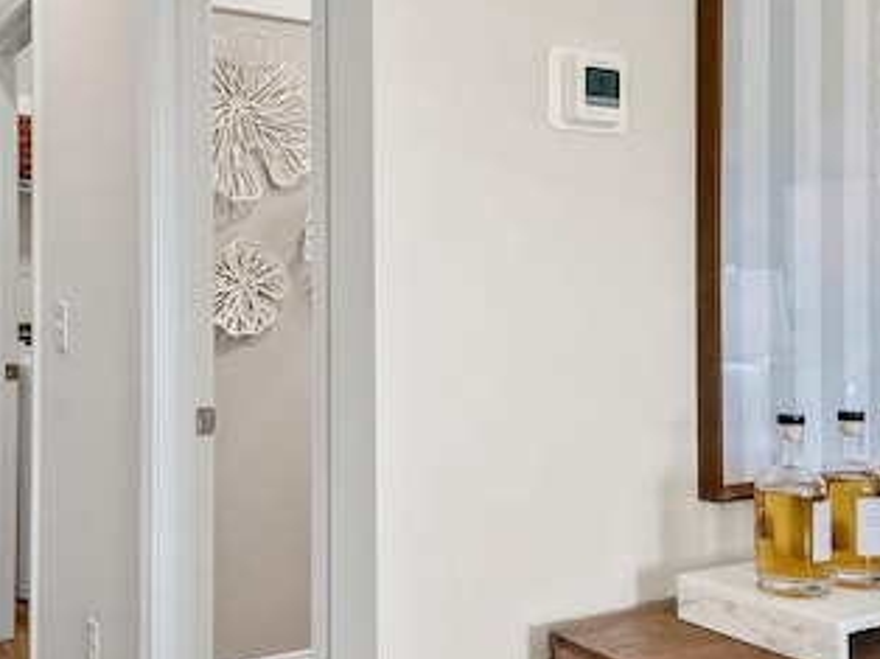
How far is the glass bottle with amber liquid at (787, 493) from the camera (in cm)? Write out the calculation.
Edge pixels: (790, 413), (794, 597)
Real span ≈ 23.3 cm
Span in the image = √((794 - 790)² + (597 - 413)²) = 184 px
Focal length ≈ 1020 px
Depth = focal length · real span / span in the image = 1020 · 23.3 / 184 = 129.2 cm
